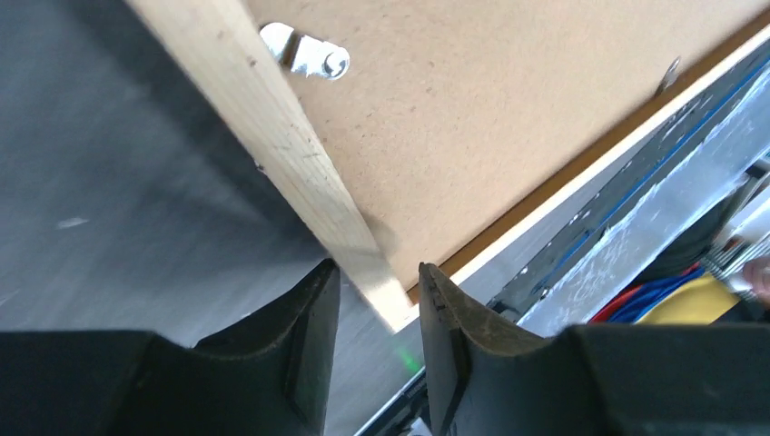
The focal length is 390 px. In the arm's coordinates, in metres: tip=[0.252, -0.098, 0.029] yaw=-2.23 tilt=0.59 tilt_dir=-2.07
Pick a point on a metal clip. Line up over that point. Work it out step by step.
Metal clip: pixel (311, 56)
Spot straight below the gripper: (369, 256)
Error right in the image ≈ -0.010 m
Error up in the image ≈ 0.078 m
Image right, in the arm's axes = (cos(yaw), sin(yaw)) = (cos(-2.23), sin(-2.23)) = (-0.612, -0.790)
Image up, in the arm's axes = (-sin(yaw), cos(yaw)) = (0.790, -0.612)
Move = error right × image right + error up × image up = -0.010 × (-0.612, -0.790) + 0.078 × (0.790, -0.612) = (0.068, -0.040) m
Target = tip + move = (0.252, -0.098) + (0.068, -0.040) = (0.320, -0.138) m
Length of the move = √(0.068² + (-0.040)²) = 0.079 m
Lined up before moving (within 0.02 m)? 0.079 ≥ 0.02, so no
